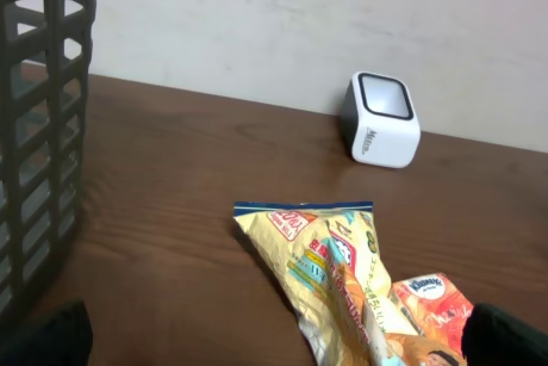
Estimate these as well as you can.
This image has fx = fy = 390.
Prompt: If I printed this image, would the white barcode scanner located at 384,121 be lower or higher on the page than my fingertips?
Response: Higher.

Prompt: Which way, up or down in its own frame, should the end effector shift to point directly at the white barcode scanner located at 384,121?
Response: Down.

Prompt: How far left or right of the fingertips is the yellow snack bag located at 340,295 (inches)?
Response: 1.6 in right.

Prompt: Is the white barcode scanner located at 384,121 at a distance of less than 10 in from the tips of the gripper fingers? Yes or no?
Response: No.

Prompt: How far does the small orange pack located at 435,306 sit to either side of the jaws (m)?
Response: 0.123 m right.

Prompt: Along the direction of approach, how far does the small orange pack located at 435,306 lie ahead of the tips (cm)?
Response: 15.7 cm.

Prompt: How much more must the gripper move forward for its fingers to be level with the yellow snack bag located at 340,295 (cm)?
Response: 12.6 cm.

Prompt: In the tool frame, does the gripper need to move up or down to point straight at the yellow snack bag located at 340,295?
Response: Down.

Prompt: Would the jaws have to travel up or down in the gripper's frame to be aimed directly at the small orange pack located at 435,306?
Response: Down.

